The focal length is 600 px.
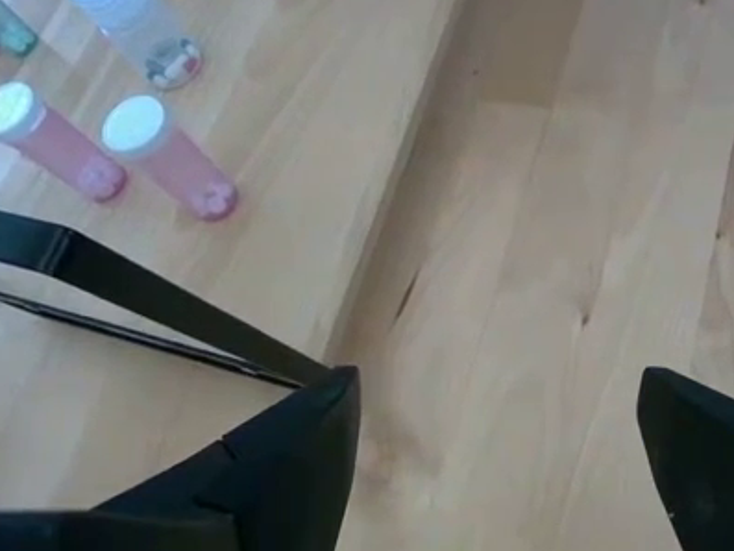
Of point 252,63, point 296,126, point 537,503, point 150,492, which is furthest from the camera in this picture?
point 252,63

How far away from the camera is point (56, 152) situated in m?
0.293

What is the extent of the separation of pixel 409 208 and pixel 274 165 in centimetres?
7.2

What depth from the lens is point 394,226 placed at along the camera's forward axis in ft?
1.049

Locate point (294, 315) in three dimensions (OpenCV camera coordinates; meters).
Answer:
(-0.030, 0.018, 0.266)

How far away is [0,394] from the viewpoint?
353 millimetres

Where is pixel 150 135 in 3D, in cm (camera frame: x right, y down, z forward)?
(-8.2, -5.4, 24.6)

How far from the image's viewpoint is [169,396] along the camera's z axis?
0.320 metres

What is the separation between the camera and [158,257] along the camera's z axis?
30.0 cm

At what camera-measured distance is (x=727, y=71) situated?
0.296 metres

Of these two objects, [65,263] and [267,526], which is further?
[65,263]

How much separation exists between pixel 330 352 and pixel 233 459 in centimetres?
18.9

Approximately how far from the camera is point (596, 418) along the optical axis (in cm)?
25.0

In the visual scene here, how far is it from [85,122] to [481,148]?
21.9 cm

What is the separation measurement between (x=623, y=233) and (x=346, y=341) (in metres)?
0.147

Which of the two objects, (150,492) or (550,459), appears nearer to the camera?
(150,492)

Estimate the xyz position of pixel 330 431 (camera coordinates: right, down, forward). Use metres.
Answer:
(-0.005, 0.023, 0.088)

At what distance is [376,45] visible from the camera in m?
0.313

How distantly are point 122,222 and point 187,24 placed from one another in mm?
126

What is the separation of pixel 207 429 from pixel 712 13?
1.144 feet

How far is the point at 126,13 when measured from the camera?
0.993ft

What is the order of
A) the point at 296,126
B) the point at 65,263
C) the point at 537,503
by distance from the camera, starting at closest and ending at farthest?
1. the point at 65,263
2. the point at 537,503
3. the point at 296,126

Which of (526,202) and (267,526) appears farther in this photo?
(526,202)
